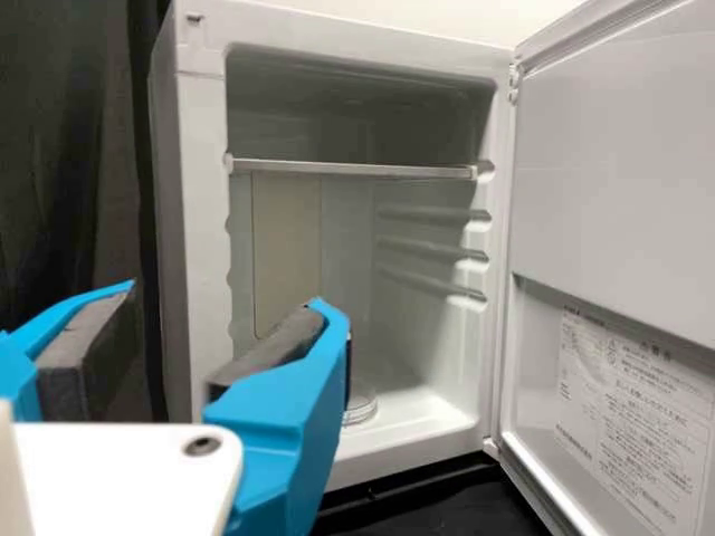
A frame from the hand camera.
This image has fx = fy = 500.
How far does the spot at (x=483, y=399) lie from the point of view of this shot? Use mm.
I'd say 560 mm.
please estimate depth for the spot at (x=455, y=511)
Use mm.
Close to 494 mm.
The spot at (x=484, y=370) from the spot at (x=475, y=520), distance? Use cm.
Just about 15.0 cm.
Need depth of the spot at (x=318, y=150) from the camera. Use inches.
Maybe 26.7 in.
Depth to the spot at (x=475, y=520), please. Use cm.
About 48.2 cm from the camera.
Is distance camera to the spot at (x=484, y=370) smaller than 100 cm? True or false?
true
